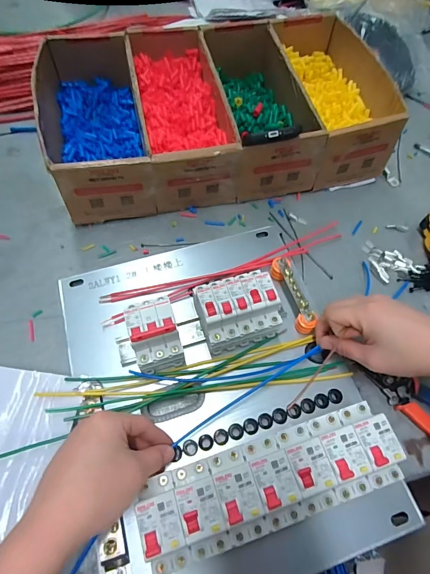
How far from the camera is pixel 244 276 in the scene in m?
0.45

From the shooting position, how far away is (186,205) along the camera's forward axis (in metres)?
0.56

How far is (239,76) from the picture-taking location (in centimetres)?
70.5

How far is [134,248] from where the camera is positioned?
0.54m

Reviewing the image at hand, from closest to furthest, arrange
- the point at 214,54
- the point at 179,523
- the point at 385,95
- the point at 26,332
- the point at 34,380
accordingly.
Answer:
the point at 179,523, the point at 34,380, the point at 26,332, the point at 385,95, the point at 214,54

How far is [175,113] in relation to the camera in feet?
1.92

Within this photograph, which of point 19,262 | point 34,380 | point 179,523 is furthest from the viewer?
point 19,262

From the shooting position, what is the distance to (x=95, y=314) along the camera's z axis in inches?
18.47

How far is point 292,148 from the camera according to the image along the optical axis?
50.5cm

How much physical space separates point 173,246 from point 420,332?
34.4 centimetres

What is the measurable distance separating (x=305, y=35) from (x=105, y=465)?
77.1 centimetres

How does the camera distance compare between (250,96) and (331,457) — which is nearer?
(331,457)

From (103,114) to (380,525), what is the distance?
0.73 m

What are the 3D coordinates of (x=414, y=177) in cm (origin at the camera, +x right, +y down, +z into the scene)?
(35.4, -19.4, 63.0)

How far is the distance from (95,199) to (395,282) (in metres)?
0.45

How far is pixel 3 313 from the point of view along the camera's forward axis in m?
0.48

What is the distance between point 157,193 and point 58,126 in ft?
0.74

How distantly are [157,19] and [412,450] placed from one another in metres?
1.00

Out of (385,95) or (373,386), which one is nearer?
(373,386)

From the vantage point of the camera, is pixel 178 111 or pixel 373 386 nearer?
pixel 373 386

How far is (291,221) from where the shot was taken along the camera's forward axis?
1.867 feet

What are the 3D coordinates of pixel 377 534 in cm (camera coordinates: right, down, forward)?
(16.6, 25.2, 36.1)

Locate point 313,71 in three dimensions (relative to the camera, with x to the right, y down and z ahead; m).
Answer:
(0.192, -0.422, 0.692)
